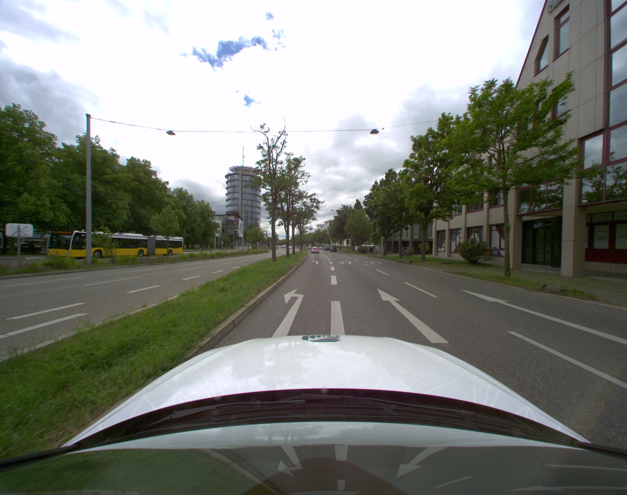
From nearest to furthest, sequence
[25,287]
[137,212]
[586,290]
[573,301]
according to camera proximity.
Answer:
[573,301]
[586,290]
[25,287]
[137,212]

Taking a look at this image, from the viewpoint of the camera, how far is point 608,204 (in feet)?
36.9

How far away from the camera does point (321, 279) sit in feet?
35.5

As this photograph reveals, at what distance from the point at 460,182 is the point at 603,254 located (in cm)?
992

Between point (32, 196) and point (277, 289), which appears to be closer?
point (277, 289)

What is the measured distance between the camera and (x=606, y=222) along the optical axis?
13311mm

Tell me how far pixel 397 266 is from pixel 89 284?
17455 millimetres

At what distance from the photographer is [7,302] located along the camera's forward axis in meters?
6.40

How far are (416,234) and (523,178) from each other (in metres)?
37.2

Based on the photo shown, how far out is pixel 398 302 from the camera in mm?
6171

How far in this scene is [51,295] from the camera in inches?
289

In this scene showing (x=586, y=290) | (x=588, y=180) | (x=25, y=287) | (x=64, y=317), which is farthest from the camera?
(x=588, y=180)

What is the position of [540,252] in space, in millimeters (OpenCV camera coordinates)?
(17940, 508, 18900)

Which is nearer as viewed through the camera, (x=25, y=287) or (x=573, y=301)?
(x=573, y=301)

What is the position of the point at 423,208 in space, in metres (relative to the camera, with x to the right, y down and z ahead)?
(9.58, -3.37, 21.32)

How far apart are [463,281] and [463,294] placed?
3274 mm

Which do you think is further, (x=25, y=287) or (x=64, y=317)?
(x=25, y=287)

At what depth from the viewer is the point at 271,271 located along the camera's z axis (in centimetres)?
1109

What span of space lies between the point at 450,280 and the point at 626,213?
1108 cm

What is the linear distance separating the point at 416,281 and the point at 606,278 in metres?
8.74

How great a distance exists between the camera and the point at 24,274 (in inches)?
484

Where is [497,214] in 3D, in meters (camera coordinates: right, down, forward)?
(16.57, -2.92, 21.65)

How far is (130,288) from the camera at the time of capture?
27.6 feet
